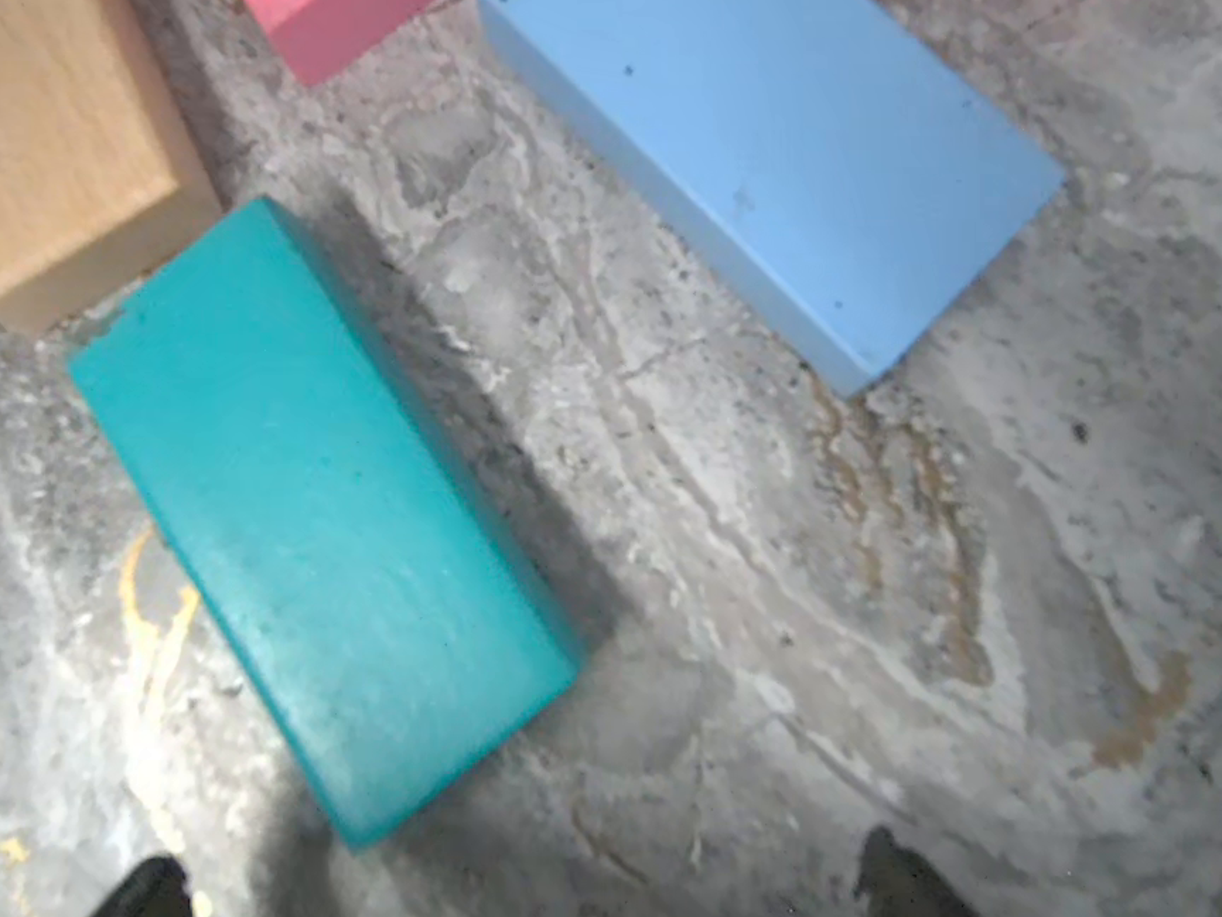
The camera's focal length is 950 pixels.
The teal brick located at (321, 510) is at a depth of 3.8 inches.
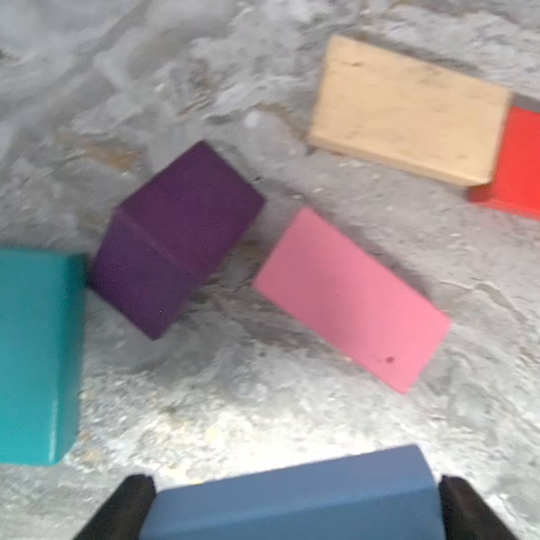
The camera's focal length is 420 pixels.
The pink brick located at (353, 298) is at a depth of 5.3 inches.
